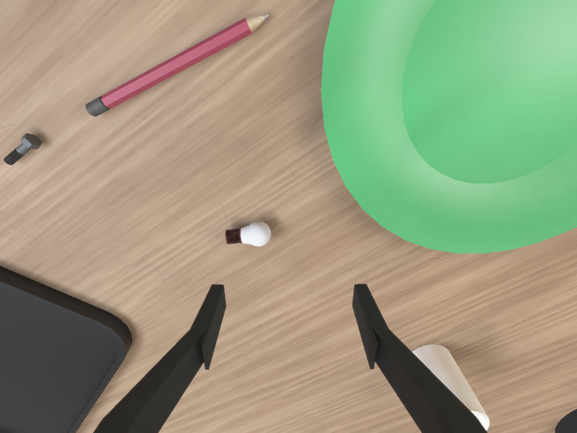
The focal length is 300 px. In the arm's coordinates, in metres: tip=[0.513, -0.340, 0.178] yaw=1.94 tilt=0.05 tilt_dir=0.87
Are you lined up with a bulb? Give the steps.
Bulb: pixel (249, 234)
Going straight down, the gripper lands at: (286, 211)
Error right in the picture: about -0.027 m
Error up in the picture: about -0.011 m
Picture right, in the arm's axes = (cos(yaw), sin(yaw)) = (cos(1.94), sin(1.94)) = (-0.361, 0.933)
Picture up, in the arm's axes = (-sin(yaw), cos(yaw)) = (-0.933, -0.361)
Move = error right * picture right + error up * picture up = -0.027 * (-0.361, 0.933) + (-0.011) * (-0.933, -0.361) = (0.020, -0.021) m
Goal = tip + move = (0.513, -0.340) + (0.020, -0.021) = (0.533, -0.361) m
Distance to move = sqrt(0.020^2 + (-0.021)^2) = 0.029 m
Lined up (within 0.02 m)? 0.029 >= 0.02, so no
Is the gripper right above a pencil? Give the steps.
Pencil: pixel (175, 65)
Going straight down, the gripper lands at: (286, 211)
Error right in the picture: about -0.065 m
Error up in the picture: about 0.100 m
Picture right, in the arm's axes = (cos(yaw), sin(yaw)) = (cos(1.94), sin(1.94)) = (-0.361, 0.933)
Picture up, in the arm's axes = (-sin(yaw), cos(yaw)) = (-0.933, -0.361)
Move = error right * picture right + error up * picture up = -0.065 * (-0.361, 0.933) + 0.100 * (-0.933, -0.361) = (-0.070, -0.097) m
Goal = tip + move = (0.513, -0.340) + (-0.070, -0.097) = (0.443, -0.437) m
Distance to move = sqrt((-0.070)^2 + (-0.097)^2) = 0.120 m
Lined up (within 0.02 m)? 0.120 >= 0.02, so no
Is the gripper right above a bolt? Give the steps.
Bolt: pixel (23, 148)
Going straight down, the gripper lands at: (286, 211)
Error right in the picture: about -0.174 m
Error up in the picture: about 0.052 m
Picture right, in the arm's axes = (cos(yaw), sin(yaw)) = (cos(1.94), sin(1.94)) = (-0.361, 0.933)
Picture up, in the arm's axes = (-sin(yaw), cos(yaw)) = (-0.933, -0.361)
Move = error right * picture right + error up * picture up = -0.174 * (-0.361, 0.933) + 0.052 * (-0.933, -0.361) = (0.014, -0.181) m
Goal = tip + move = (0.513, -0.340) + (0.014, -0.181) = (0.527, -0.521) m
Distance to move = sqrt(0.014^2 + (-0.181)^2) = 0.182 m
Lined up (within 0.02 m)? 0.182 >= 0.02, so no
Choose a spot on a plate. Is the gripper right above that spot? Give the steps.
Plate: pixel (456, 118)
Going straight down, the gripper lands at: (286, 211)
Error right in the picture: about 0.114 m
Error up in the picture: about 0.068 m
Picture right, in the arm's axes = (cos(yaw), sin(yaw)) = (cos(1.94), sin(1.94)) = (-0.361, 0.933)
Picture up, in the arm's axes = (-sin(yaw), cos(yaw)) = (-0.933, -0.361)
Move = error right * picture right + error up * picture up = 0.114 * (-0.361, 0.933) + 0.068 * (-0.933, -0.361) = (-0.105, 0.082) m
Goal = tip + move = (0.513, -0.340) + (-0.105, 0.082) = (0.408, -0.258) m
Distance to move = sqrt((-0.105)^2 + 0.082^2) = 0.133 m
Lined up (within 0.02 m)? 0.133 >= 0.02, so no
